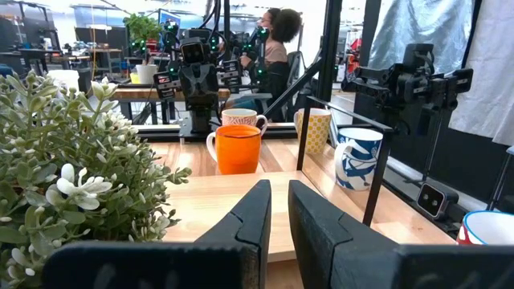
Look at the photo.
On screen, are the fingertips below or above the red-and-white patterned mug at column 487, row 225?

above

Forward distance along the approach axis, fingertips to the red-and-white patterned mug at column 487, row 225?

11.7 centimetres

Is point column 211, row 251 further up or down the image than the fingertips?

down

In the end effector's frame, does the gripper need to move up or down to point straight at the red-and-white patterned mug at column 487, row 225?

down

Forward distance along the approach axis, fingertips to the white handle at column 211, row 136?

41.6 centimetres

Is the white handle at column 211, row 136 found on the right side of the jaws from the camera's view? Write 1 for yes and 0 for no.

0

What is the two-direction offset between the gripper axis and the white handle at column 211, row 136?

10.9 centimetres left and 10.9 centimetres down

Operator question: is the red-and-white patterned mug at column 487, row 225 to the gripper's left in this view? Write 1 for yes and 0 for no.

0

